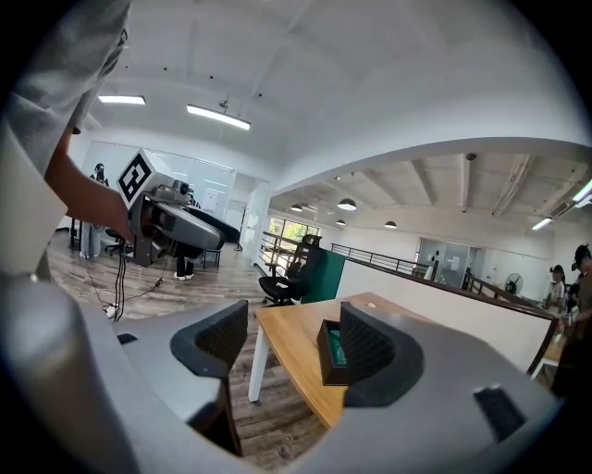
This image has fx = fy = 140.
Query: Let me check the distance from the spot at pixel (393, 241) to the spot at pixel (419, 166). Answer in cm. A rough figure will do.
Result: 334 cm
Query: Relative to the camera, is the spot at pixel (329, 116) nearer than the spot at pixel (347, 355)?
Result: no
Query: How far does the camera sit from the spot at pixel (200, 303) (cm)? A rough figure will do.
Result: 150 cm
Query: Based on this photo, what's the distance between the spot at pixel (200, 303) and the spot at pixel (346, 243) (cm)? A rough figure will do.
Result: 684 cm
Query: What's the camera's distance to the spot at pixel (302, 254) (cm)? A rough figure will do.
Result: 199 cm
